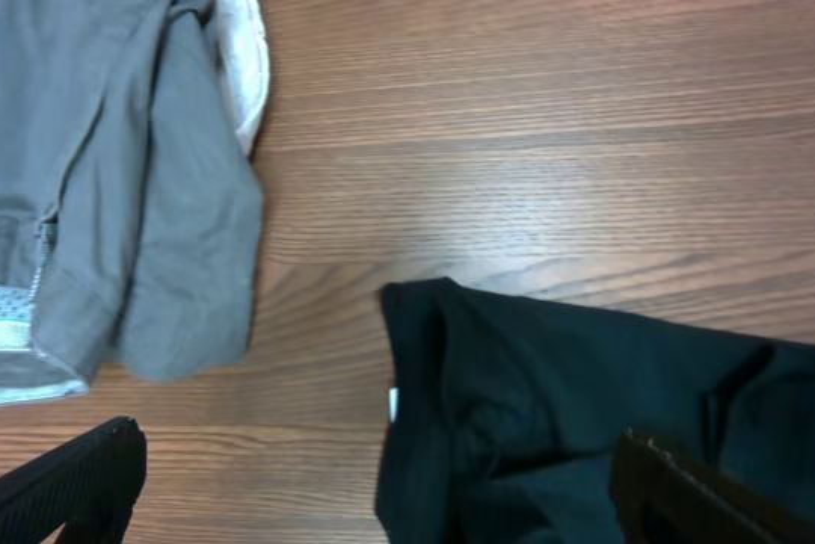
Input: Find: distance between gripper tips and the garment at (532, 377). (Unit: inches)
Output: Around 10.6 inches
